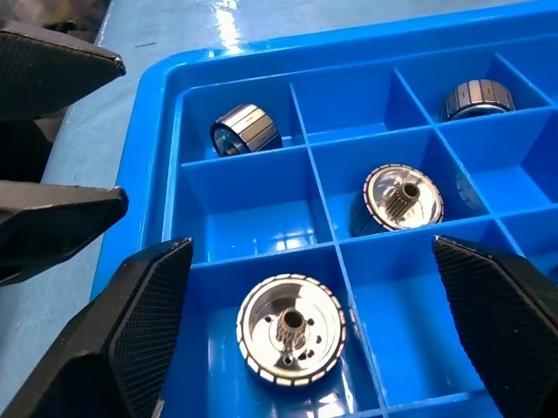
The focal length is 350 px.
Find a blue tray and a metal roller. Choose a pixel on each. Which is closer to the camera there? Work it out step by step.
Blue tray: pixel (351, 96), depth ≈ 18.1 cm
Metal roller: pixel (245, 131), depth ≈ 16.1 cm
Compare the depths: 16.1 < 18.1
Closer to the camera: metal roller
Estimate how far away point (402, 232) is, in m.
0.119
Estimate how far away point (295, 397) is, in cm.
12.2
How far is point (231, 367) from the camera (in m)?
0.129
